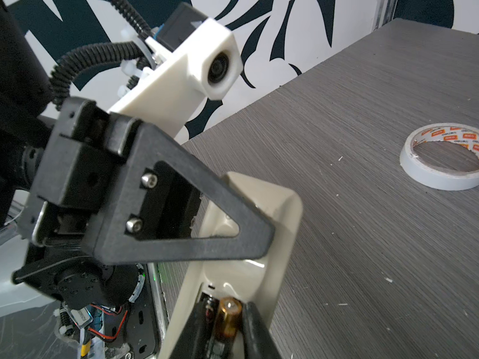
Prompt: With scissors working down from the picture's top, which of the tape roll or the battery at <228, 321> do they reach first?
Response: the tape roll

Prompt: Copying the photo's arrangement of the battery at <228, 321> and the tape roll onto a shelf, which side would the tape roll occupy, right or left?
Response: right

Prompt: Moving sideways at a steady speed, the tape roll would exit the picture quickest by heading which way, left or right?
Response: right

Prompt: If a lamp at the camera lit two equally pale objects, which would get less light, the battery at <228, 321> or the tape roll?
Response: the tape roll

